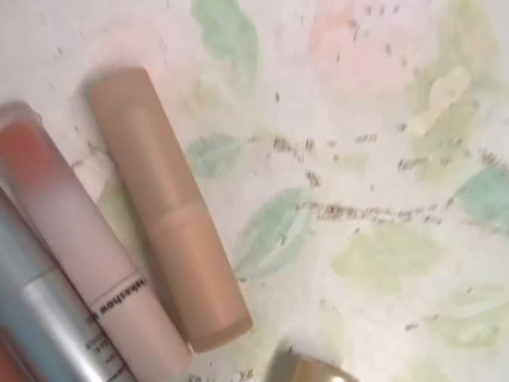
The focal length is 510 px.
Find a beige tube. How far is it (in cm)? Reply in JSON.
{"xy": [212, 313], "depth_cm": 15.3}
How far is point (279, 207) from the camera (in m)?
0.17
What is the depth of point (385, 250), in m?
0.17
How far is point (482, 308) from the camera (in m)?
0.18
